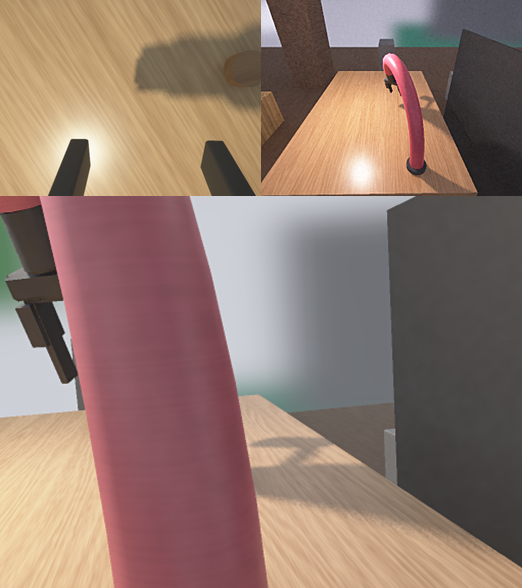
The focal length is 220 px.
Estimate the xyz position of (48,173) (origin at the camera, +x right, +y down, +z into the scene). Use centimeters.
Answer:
(-9.7, 8.8, 25.9)

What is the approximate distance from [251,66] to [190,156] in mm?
121

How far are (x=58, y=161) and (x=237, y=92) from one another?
223mm

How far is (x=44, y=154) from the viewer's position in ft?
0.84

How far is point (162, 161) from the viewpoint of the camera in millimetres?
258

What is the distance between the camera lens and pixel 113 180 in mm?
259

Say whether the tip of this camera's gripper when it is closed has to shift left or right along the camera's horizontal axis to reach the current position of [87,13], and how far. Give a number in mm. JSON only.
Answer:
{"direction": "left", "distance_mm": 58}

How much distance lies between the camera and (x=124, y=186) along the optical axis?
0.26m

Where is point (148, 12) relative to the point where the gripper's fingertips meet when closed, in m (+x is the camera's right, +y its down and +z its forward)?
(0.011, -0.129, 0.119)

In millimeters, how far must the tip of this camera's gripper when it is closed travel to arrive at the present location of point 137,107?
127

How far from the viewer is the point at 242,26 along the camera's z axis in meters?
0.25

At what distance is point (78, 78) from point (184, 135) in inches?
5.47

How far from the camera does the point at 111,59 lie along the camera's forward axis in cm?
25.3

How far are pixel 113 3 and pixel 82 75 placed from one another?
0.09 metres

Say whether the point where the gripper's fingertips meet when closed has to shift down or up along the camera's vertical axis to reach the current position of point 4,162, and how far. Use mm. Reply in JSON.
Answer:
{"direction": "down", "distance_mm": 42}

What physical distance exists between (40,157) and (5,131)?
0.05 m

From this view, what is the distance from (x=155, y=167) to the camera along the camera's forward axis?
0.849 feet

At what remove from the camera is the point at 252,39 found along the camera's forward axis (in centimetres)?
25.2

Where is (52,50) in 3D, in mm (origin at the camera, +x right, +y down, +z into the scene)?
(-89, -55, 252)

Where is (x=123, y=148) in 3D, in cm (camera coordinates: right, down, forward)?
(-0.8, 5.9, 25.8)

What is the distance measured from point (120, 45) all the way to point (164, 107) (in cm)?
8.7

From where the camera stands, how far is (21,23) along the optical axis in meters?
0.25
